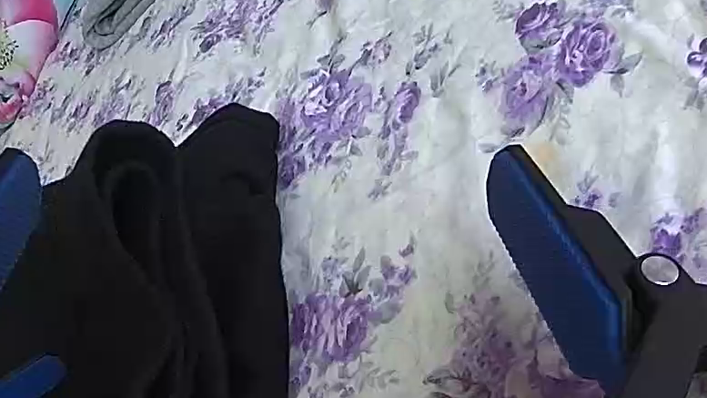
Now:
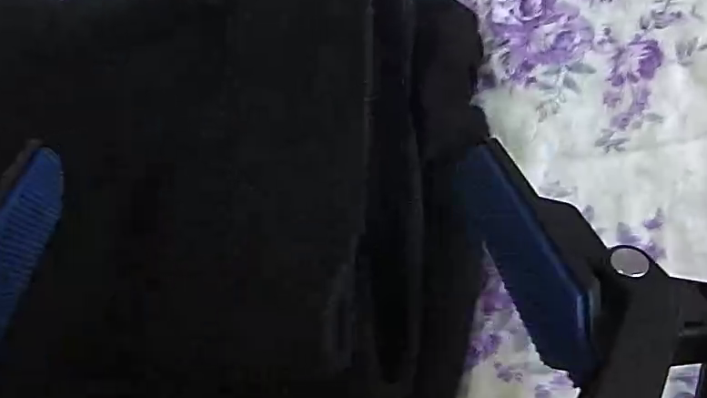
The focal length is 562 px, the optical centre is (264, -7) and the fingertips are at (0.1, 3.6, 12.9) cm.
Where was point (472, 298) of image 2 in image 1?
[286, 345]
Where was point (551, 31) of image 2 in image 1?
[344, 108]
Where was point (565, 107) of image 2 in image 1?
[350, 172]
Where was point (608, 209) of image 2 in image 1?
[374, 246]
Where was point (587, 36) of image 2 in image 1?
[367, 102]
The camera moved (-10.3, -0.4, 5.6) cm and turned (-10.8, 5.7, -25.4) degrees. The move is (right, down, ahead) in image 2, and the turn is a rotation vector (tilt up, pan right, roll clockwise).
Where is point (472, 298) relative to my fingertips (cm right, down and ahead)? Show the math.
Same point in image 1: (286, 345)
Lens distortion: too large to triangulate
Depth ~ 11.3 cm
Right of the camera ~ 5.0 cm
Down from the camera ~ 7.3 cm
From the fingertips = (right, down, depth) - fingertips = (5.0, 7.3, 11.3) - (0.1, 3.6, 12.9) = (4.9, 3.7, -1.6) cm
Between the fingers? no
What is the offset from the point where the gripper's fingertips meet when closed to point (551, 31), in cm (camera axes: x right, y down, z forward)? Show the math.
Same point in image 1: (344, 108)
Lens distortion: too large to triangulate
Depth ~ 17.8 cm
Right of the camera ~ 10.1 cm
Down from the camera ~ 1.3 cm
From the fingertips = (right, down, depth) - fingertips = (10.1, 1.3, 17.8) - (0.1, 3.6, 12.9) = (10.0, -2.3, 4.9) cm
Between the fingers? no
